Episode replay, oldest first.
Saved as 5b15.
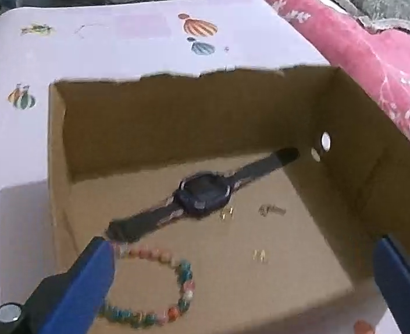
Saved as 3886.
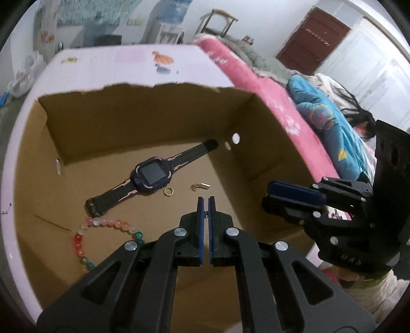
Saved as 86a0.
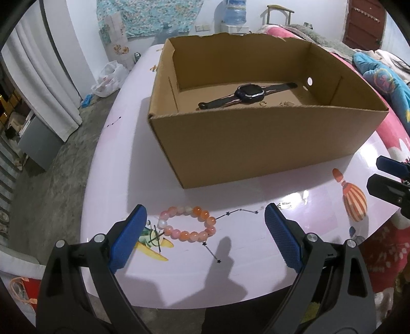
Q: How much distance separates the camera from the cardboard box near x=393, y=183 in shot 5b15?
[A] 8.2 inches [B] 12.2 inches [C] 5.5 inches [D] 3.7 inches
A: [B]
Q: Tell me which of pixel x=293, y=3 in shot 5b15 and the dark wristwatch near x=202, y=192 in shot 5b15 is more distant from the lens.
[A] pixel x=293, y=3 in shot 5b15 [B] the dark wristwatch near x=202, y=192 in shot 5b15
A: [A]
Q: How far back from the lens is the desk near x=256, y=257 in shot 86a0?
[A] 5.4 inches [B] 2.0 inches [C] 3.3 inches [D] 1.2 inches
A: [A]
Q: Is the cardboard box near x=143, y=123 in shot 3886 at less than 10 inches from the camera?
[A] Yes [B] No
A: [A]
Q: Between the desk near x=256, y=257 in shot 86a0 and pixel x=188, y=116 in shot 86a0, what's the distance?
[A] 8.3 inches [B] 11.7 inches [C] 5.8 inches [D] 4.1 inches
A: [C]
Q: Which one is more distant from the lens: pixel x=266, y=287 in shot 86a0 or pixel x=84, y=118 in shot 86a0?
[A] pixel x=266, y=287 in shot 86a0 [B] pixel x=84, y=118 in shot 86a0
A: [B]
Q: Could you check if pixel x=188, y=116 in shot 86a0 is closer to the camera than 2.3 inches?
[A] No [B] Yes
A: [A]
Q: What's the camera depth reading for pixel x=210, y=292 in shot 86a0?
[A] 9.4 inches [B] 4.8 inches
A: [B]
